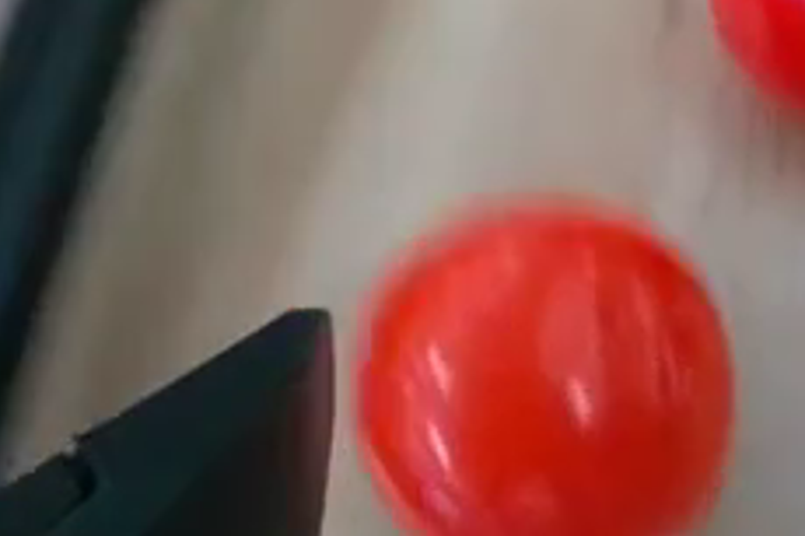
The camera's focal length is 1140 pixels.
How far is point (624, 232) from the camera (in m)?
0.156
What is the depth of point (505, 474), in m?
0.145
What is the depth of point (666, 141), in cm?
19.6
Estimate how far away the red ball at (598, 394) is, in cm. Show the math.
Physical size ~ 5.1 cm
Endpoints: (358, 394), (733, 394)
Size in pixels = 733 - 358 = 375 px
Distance from the camera = focal length * physical size / size in pixels = 1140 * 5.1 / 375 = 15.5 cm
